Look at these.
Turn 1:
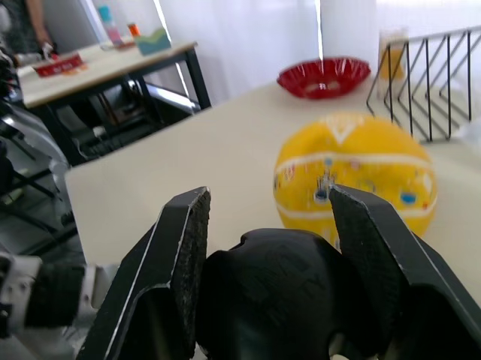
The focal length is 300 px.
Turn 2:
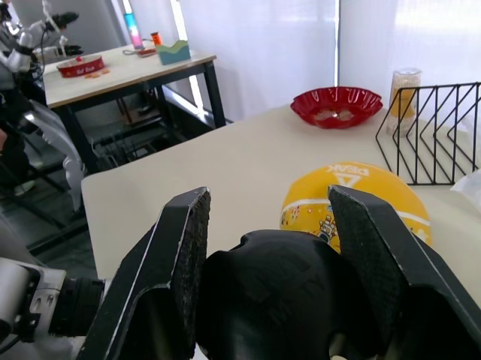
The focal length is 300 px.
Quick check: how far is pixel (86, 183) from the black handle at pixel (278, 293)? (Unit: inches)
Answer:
Roughly 29.0 inches
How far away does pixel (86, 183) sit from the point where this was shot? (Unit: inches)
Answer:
Roughly 27.5 inches
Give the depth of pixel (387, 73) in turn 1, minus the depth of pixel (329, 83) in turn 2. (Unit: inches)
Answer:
-16.8 inches
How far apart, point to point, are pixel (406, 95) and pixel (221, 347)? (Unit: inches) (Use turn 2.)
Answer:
Roughly 26.5 inches
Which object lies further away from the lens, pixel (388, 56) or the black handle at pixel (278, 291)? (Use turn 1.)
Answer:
Pixel (388, 56)
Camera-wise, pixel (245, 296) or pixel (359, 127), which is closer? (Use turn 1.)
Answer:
Pixel (245, 296)
